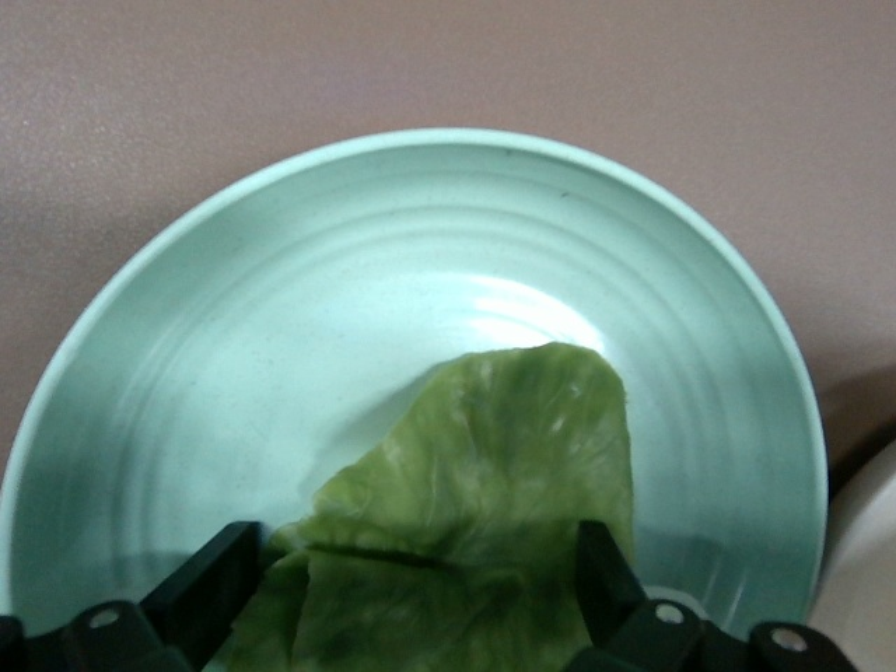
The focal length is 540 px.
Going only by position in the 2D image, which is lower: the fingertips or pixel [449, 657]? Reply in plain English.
Pixel [449, 657] is lower in the 2D image.

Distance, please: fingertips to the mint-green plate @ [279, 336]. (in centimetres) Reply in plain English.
Roughly 8 centimetres.

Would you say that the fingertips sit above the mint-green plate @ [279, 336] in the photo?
No.

